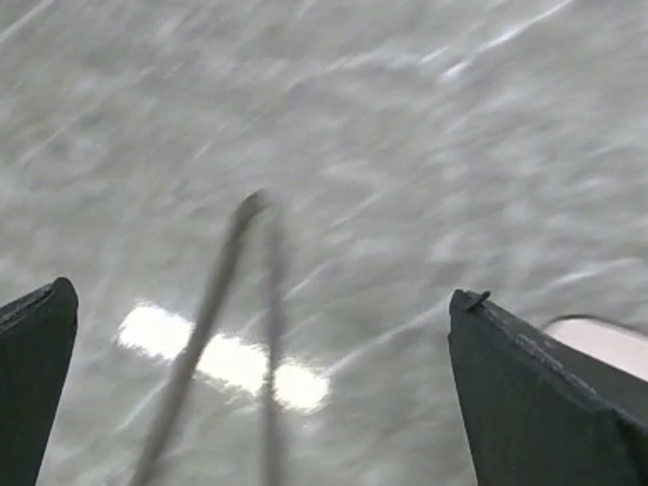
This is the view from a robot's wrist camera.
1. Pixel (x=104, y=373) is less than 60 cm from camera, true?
Yes
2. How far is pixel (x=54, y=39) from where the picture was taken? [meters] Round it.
0.38 m
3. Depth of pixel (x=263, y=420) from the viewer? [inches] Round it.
12 in
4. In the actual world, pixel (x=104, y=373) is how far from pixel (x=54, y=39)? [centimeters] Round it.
20 cm
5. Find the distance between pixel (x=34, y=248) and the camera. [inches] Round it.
13 in
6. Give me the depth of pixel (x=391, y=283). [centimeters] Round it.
34 cm
